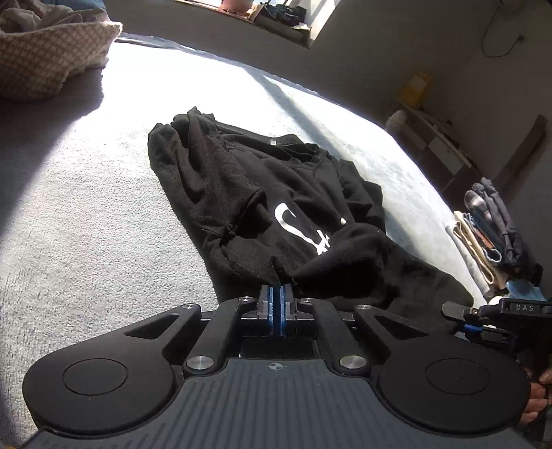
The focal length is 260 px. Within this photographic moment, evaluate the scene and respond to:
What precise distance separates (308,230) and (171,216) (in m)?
0.137

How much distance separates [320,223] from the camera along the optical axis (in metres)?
0.293

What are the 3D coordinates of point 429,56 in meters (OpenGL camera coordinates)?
(1.081, 1.211, -1.308)

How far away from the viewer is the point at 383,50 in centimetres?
129.5

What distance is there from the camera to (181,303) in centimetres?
17.2

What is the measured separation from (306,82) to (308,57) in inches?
6.65

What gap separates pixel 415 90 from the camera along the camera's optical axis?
1.395 metres

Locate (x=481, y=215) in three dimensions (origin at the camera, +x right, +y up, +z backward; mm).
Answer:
(496, 30, -486)

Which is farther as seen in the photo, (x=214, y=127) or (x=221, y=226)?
(x=214, y=127)

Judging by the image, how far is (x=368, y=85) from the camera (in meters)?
1.472

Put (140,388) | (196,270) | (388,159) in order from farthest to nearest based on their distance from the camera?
(388,159), (196,270), (140,388)

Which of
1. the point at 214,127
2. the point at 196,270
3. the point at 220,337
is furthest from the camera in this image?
the point at 214,127

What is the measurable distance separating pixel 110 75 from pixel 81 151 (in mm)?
263

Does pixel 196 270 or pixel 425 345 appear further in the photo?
pixel 196 270

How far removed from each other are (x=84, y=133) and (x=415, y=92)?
1.836 meters

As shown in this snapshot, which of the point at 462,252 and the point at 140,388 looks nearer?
the point at 140,388

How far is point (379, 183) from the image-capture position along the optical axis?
1.699ft

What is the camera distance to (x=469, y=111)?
4.556 ft

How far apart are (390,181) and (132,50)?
73.1cm

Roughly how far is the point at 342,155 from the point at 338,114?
1.114ft

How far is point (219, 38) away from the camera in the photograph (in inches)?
44.82

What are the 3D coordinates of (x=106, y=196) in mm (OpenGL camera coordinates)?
(-154, 27, -196)

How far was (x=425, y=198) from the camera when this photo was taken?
657mm
